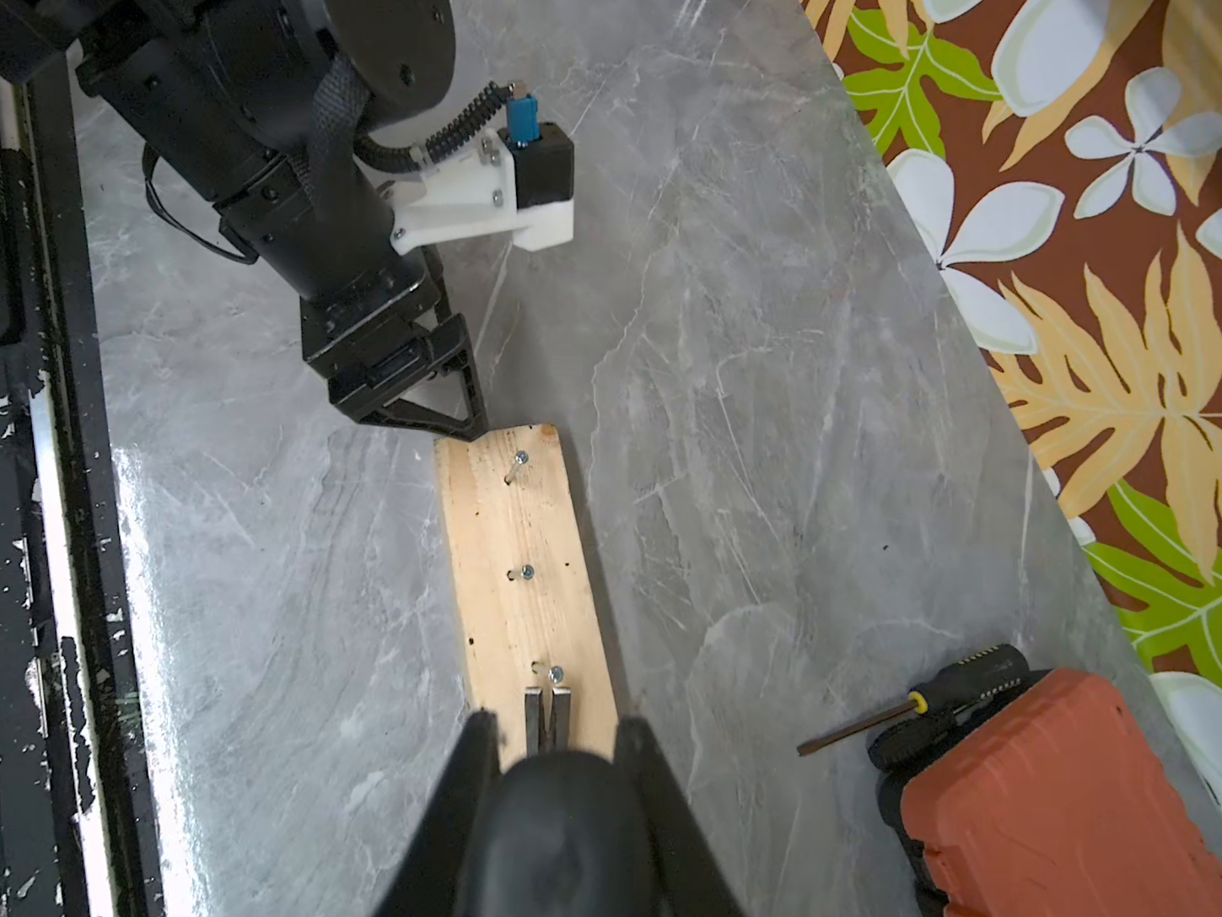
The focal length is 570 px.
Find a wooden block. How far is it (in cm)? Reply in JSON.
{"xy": [511, 523], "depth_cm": 33.8}
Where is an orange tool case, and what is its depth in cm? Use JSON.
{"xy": [1034, 811], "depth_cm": 34.9}
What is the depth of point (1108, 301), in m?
0.47
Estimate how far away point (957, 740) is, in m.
0.39
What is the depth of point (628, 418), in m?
0.42
